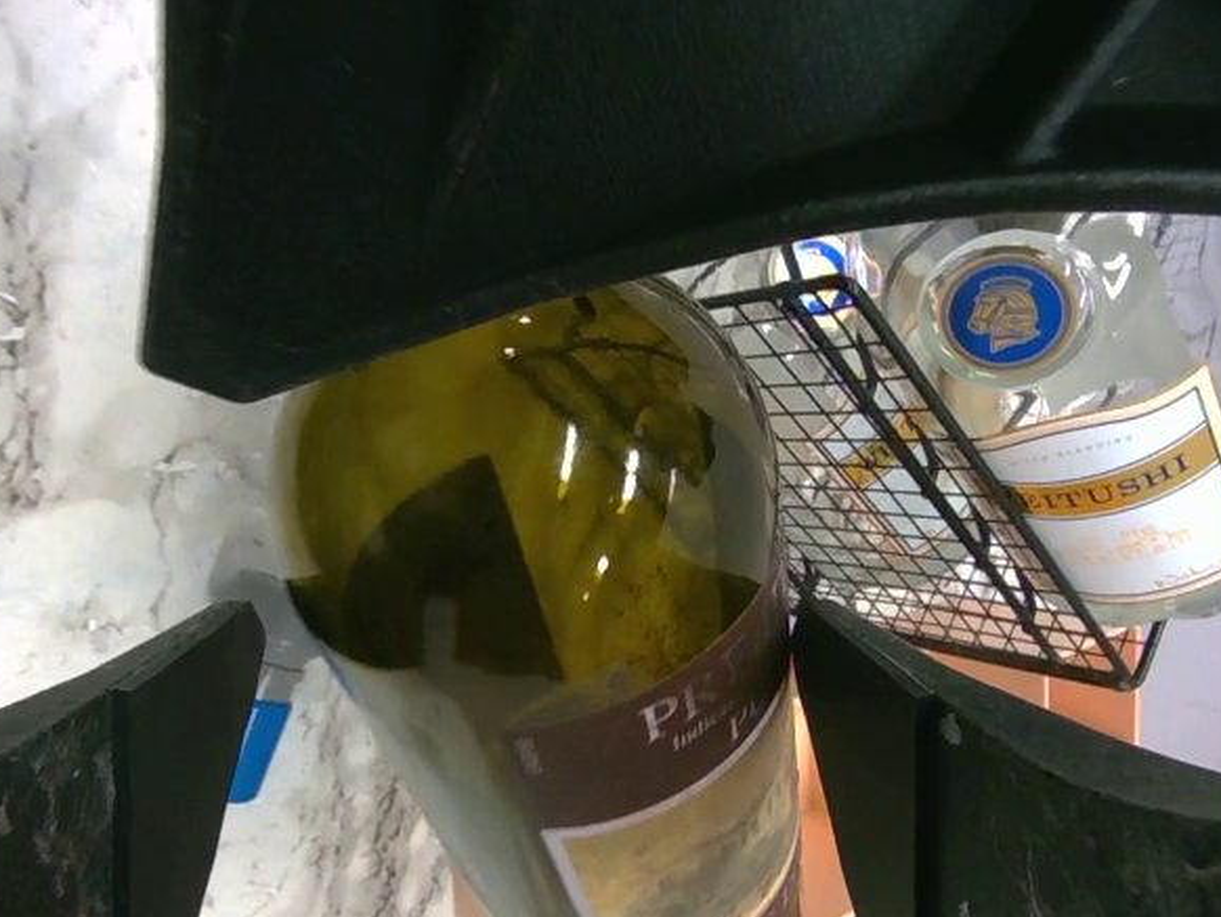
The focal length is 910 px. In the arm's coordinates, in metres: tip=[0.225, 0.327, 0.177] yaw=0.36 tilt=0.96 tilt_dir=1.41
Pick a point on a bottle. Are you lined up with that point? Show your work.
Bottle: pixel (527, 502)
Where the gripper would land if lowered vertically: (529, 618)
Error right in the picture ≈ -0.022 m
Error up in the picture ≈ 0.022 m
Picture right, in the arm's axes = (cos(yaw), sin(yaw)) = (cos(0.36), sin(0.36)) = (0.936, 0.352)
Picture up, in the arm's axes = (-sin(yaw), cos(yaw)) = (-0.352, 0.936)
Move = error right × picture right + error up × picture up = -0.022 × (0.936, 0.352) + 0.022 × (-0.352, 0.936) = (-0.028, 0.013) m
New position = tip + move = (0.225, 0.327) + (-0.028, 0.013) = (0.197, 0.340) m
Length of the move = √((-0.028)² + 0.013²) = 0.031 m
Lined up (within 0.02 m)? 0.031 ≥ 0.02, so no
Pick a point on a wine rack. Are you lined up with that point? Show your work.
Wine rack: pixel (966, 590)
Where the gripper would land if lowered vertically: (529, 618)
Error right in the picture ≈ 0.217 m
Error up in the picture ≈ -0.027 m, ignoring height (the point only appears above the landing spot because of the viewpoint)
Picture right, in the arm's axes = (cos(yaw), sin(yaw)) = (cos(0.36), sin(0.36)) = (0.936, 0.352)
Picture up, in the arm's axes = (-sin(yaw), cos(yaw)) = (-0.352, 0.936)
Move = error right × picture right + error up × picture up = 0.217 × (0.936, 0.352) + (-0.027) × (-0.352, 0.936) = (0.213, 0.051) m
New position = tip + move = (0.225, 0.327) + (0.213, 0.051) = (0.438, 0.378) m
Length of the move = √(0.213² + 0.051²) = 0.219 m
Lined up (within 0.02 m)? 0.219 ≥ 0.02, so no
